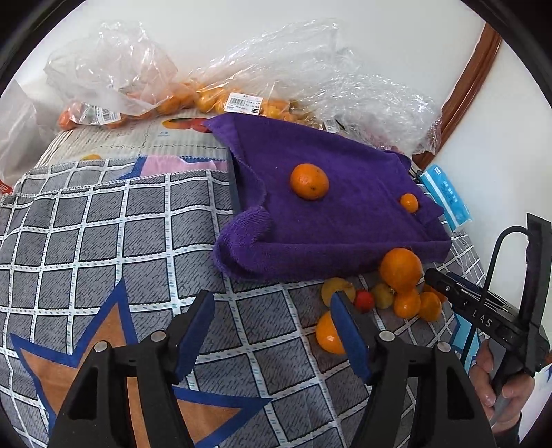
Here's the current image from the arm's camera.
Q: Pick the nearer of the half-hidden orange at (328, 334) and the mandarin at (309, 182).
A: The half-hidden orange
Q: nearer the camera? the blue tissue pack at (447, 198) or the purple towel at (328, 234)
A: The purple towel
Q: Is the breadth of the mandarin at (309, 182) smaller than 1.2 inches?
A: No
